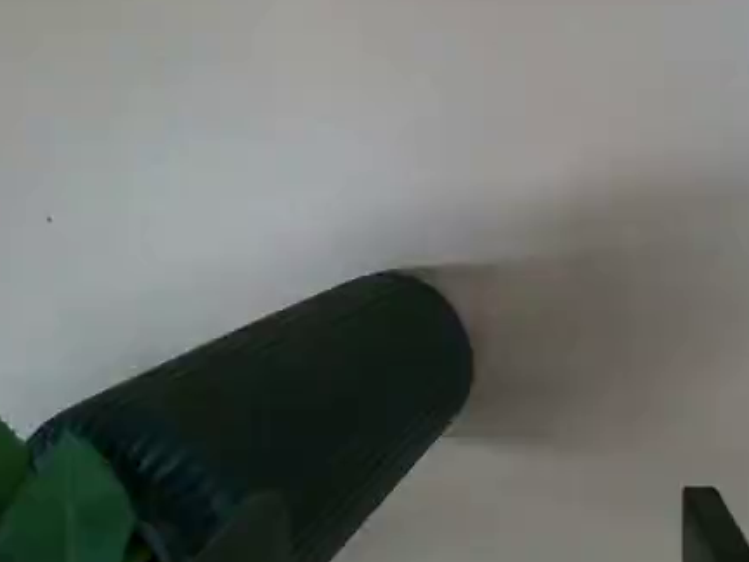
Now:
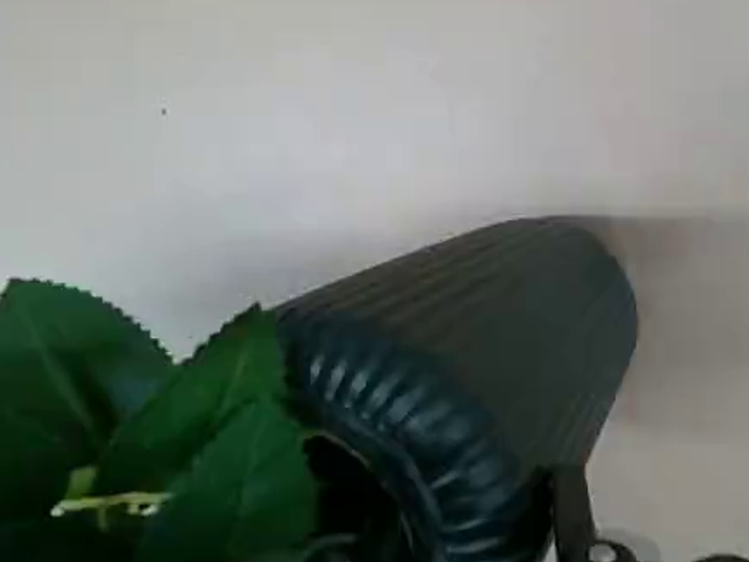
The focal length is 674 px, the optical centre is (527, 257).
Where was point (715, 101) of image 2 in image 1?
[509, 176]
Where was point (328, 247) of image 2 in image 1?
[212, 326]
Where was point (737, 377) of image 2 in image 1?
[563, 403]
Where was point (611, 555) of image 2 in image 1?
on the gripper
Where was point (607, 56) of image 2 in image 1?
[418, 145]
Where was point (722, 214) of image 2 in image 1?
[529, 269]
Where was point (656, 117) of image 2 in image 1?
[465, 192]
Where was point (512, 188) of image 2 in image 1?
[358, 262]
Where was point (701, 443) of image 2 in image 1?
[543, 462]
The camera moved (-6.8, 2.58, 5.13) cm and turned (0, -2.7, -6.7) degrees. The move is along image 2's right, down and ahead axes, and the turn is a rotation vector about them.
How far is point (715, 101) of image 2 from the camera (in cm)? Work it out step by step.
Match in image 1: (509, 176)
Lens distortion: small
With the camera's turn undone = (509, 176) rotated by (0, 2.7, 6.7) degrees = (550, 176)
Shift in x = 550 - 715 = -165 px
Pixels from centre = 550 - 527 = 23 px
Depth = (focal length · move right - pixels from centre · move ahead) / shift = (674 · (-6.8) - 23 · 5.13) / (-165) = (-4583.2 - 117.99) / (-165) = -4701.19 / (-165) = 28.5 cm
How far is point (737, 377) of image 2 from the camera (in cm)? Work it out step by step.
Match in image 1: (563, 403)
Lens distortion: small
With the camera's turn undone = (563, 403) rotated by (0, 2.7, 6.7) degrees = (578, 409)
Shift in x = 578 - 737 = -159 px
Pixels from centre = 578 - 527 = 51 px
Depth = (focal length · move right - pixels from centre · move ahead) / shift = (674 · (-6.8) - 51 · 5.13) / (-159) = (-4583.2 - 261.63) / (-159) = -4844.83 / (-159) = 30.5 cm
